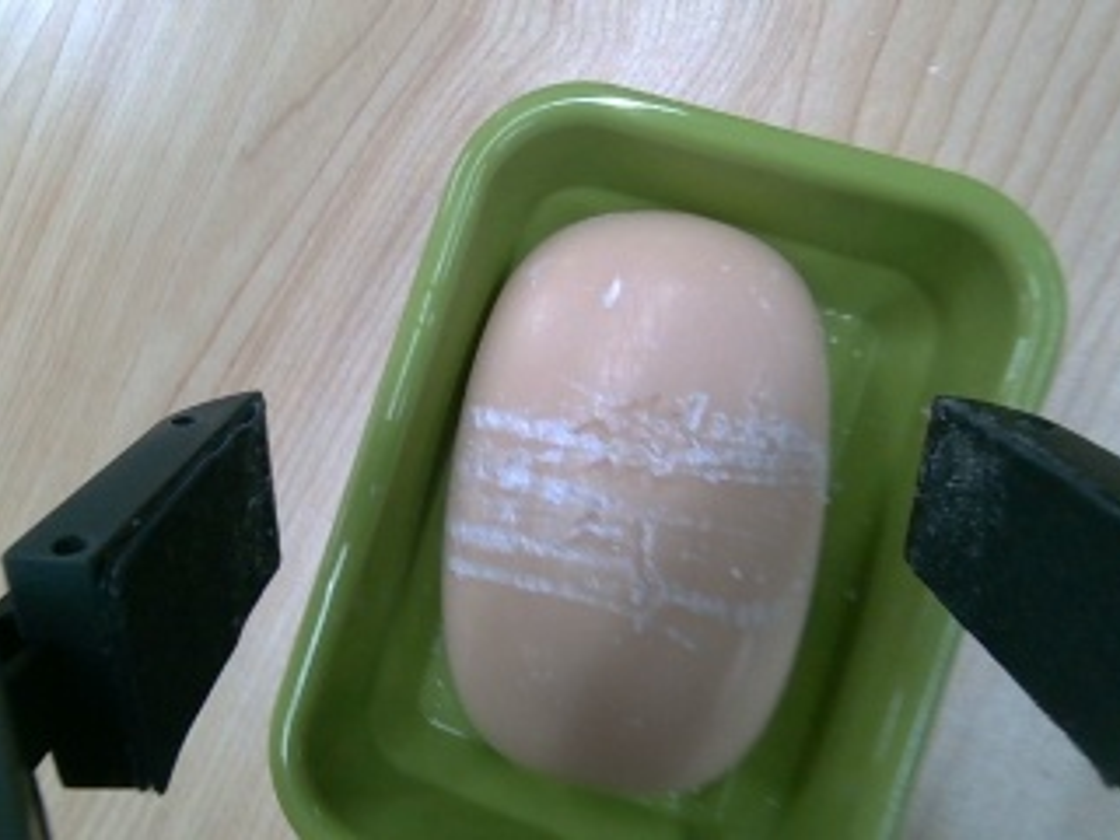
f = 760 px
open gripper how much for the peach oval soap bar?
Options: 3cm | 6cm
6cm
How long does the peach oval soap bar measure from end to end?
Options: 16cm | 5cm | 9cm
9cm
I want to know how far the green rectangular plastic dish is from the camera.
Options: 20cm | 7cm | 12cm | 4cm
12cm
